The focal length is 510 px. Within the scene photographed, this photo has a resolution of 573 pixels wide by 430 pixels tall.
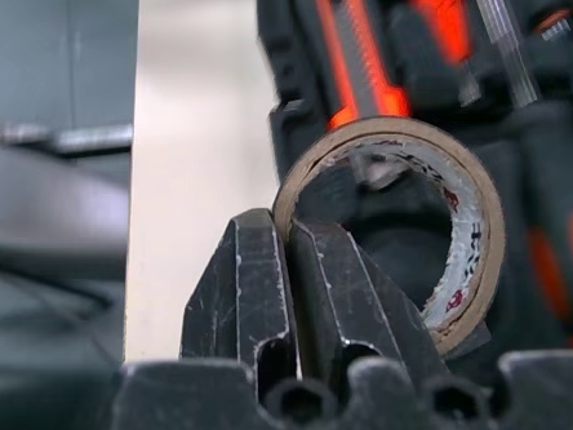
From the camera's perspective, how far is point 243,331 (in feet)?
0.202

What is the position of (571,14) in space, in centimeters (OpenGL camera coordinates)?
(11.1, 7.8, -20.7)

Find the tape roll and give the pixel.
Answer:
(447, 236)

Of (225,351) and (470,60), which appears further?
(470,60)

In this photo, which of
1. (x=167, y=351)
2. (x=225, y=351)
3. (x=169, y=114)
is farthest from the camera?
(x=169, y=114)

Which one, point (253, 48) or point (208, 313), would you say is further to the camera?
point (253, 48)

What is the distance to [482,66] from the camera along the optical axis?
0.198 meters

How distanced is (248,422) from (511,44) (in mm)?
197

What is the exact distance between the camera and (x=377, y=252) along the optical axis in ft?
0.572

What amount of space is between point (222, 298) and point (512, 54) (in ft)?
0.576

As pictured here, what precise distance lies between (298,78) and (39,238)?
26.7 centimetres

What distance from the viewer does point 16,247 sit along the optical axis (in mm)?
370

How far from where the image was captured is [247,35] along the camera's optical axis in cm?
24.2

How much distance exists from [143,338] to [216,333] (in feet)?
0.419

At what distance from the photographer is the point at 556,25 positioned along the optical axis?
20.5 centimetres

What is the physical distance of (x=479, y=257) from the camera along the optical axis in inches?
3.98

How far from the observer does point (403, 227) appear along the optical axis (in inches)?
6.97

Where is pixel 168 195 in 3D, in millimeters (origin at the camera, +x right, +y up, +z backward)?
(-48, 8, -206)
